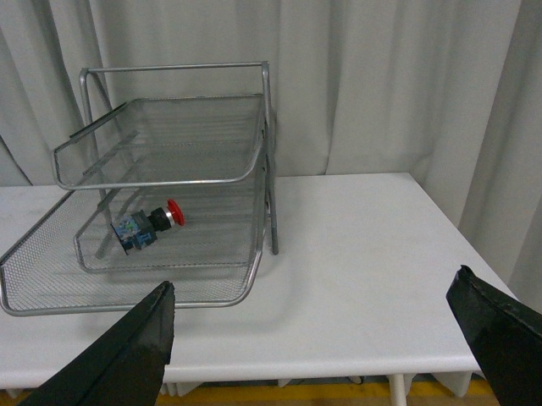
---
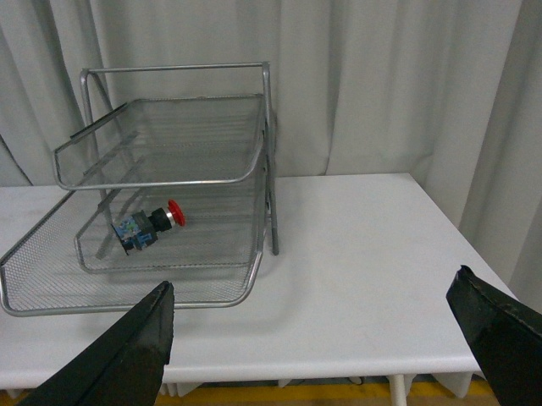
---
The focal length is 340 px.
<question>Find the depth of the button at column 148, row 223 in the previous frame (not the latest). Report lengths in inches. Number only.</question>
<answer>15.6</answer>
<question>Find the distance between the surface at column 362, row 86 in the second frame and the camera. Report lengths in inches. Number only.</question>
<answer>25.3</answer>
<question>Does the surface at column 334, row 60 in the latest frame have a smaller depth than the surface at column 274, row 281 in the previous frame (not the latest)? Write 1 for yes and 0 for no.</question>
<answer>0</answer>
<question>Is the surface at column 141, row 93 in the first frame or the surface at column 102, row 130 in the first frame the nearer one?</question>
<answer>surface at column 102, row 130 in the first frame</answer>
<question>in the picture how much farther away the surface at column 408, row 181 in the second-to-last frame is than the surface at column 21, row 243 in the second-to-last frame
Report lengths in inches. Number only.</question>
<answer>14.7</answer>
